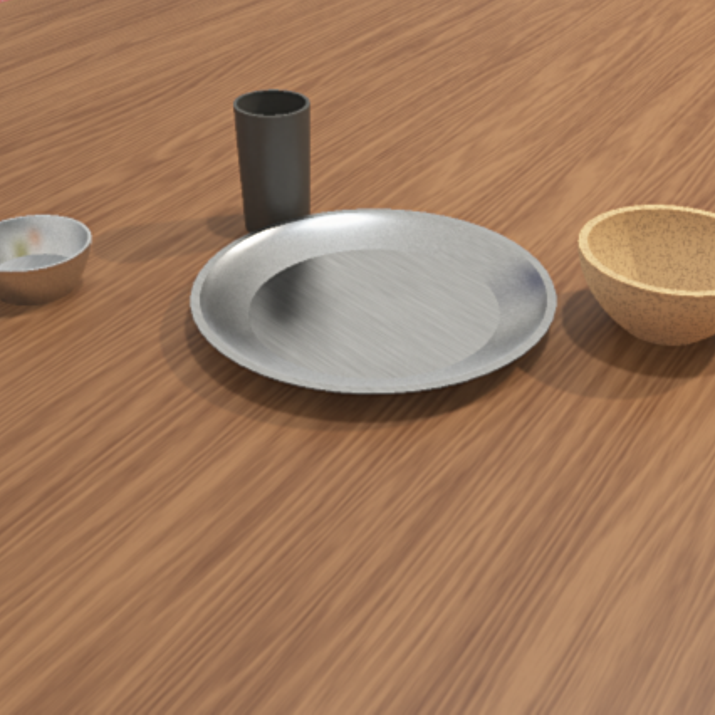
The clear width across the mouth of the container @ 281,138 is 41 millimetres.
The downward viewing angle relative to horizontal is 33°.
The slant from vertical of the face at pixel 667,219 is 9°.
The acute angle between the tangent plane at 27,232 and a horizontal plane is 73°.
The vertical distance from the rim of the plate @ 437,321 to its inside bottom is 12 millimetres.
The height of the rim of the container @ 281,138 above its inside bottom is 73 millimetres.
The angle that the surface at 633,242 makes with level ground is 65°.
